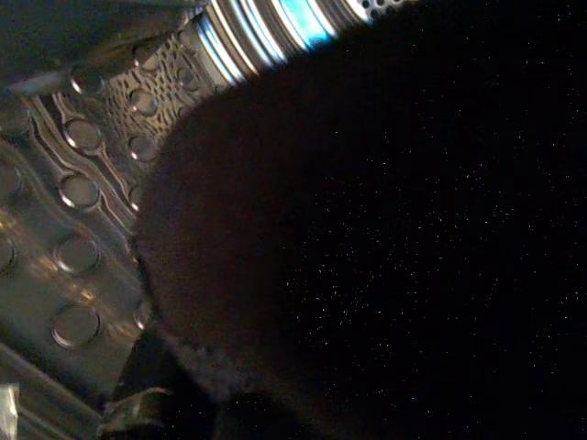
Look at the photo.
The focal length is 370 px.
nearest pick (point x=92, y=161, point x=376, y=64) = point x=376, y=64
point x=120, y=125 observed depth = 313 mm
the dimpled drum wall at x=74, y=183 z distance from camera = 245 mm
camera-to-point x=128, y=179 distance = 278 mm
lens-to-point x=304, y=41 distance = 406 mm
